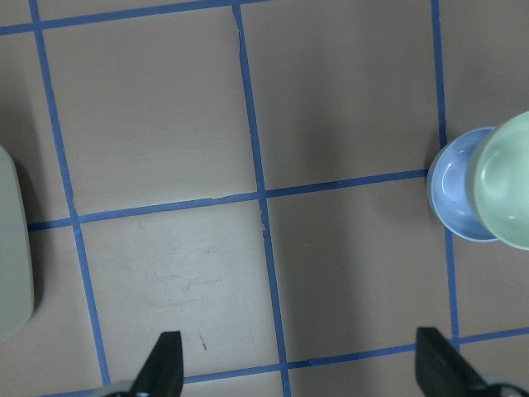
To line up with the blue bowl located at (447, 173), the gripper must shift right.
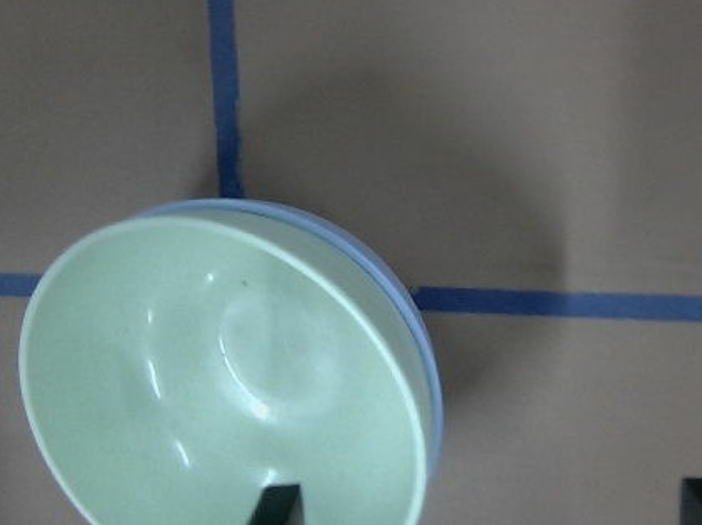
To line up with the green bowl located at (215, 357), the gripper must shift left.
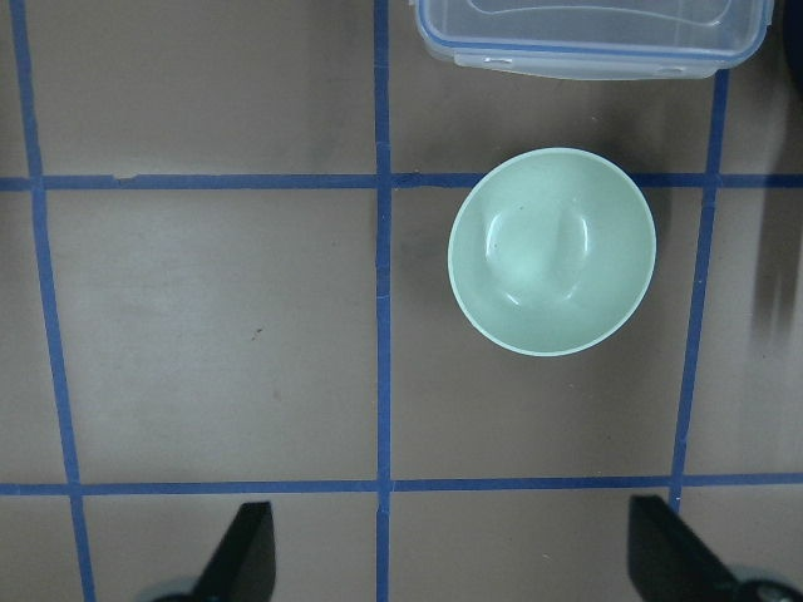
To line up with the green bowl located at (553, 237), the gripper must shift right.
